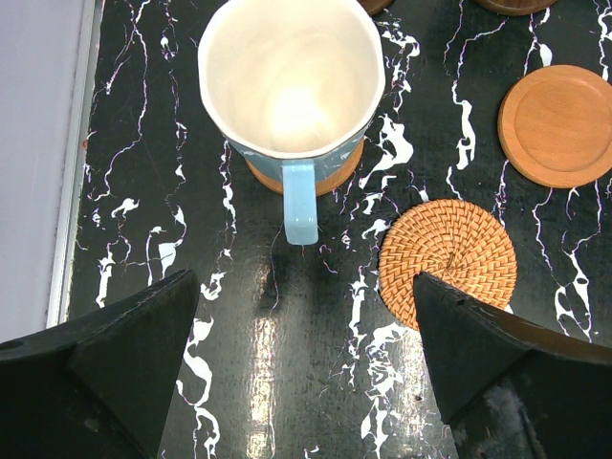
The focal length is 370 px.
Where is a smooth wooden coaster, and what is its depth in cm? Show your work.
Location: (559, 124)
Edge pixels: (554, 65), (554, 187)
Apparent size = 187 - 65 = 122 px
Physical size ≈ 9.0 cm
Distance = focal length * physical size / apparent size = 370 * 9.0 / 122 = 27.3 cm
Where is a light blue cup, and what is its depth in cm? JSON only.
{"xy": [287, 76], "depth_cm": 23.8}
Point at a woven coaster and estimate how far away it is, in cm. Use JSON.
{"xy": [448, 258], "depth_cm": 26.4}
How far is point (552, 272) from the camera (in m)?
0.267
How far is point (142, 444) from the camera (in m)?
0.103
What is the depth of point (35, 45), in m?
0.270
